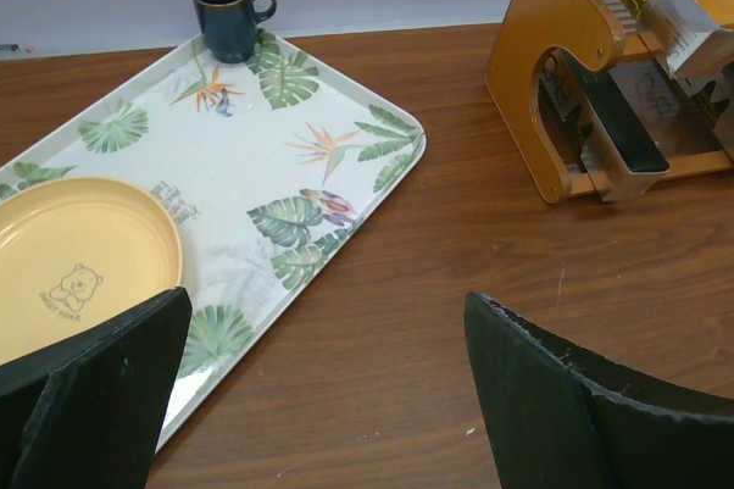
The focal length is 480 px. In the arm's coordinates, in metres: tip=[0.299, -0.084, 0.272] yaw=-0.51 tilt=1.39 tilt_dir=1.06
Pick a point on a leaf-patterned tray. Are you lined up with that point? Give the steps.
Leaf-patterned tray: at (268, 155)
Going straight down, the gripper lands at: (330, 428)
Offset right in the picture ≈ -0.069 m
Offset up in the picture ≈ 0.258 m
Picture right, in the arm's axes = (cos(yaw), sin(yaw)) = (cos(-0.51), sin(-0.51)) = (0.873, -0.488)
Picture up, in the arm's axes = (-sin(yaw), cos(yaw)) = (0.488, 0.873)
Move = offset right * picture right + offset up * picture up = -0.069 * (0.873, -0.488) + 0.258 * (0.488, 0.873) = (0.066, 0.259) m
Goal = tip + move = (0.299, -0.084) + (0.066, 0.259) = (0.365, 0.175) m
Length of the move = sqrt(0.066^2 + 0.259^2) = 0.267 m
Lined up (within 0.02 m)? 0.267 >= 0.02, so no
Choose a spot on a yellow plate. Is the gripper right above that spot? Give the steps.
Yellow plate: at (79, 249)
Going straight down, the gripper lands at: (330, 428)
Offset right in the picture ≈ -0.226 m
Offset up in the picture ≈ 0.143 m
Picture right, in the arm's axes = (cos(yaw), sin(yaw)) = (cos(-0.51), sin(-0.51)) = (0.873, -0.488)
Picture up, in the arm's axes = (-sin(yaw), cos(yaw)) = (0.488, 0.873)
Move = offset right * picture right + offset up * picture up = -0.226 * (0.873, -0.488) + 0.143 * (0.488, 0.873) = (-0.128, 0.235) m
Goal = tip + move = (0.299, -0.084) + (-0.128, 0.235) = (0.171, 0.151) m
Length of the move = sqrt((-0.128)^2 + 0.235^2) = 0.268 m
Lined up (within 0.02 m)? 0.268 >= 0.02, so no
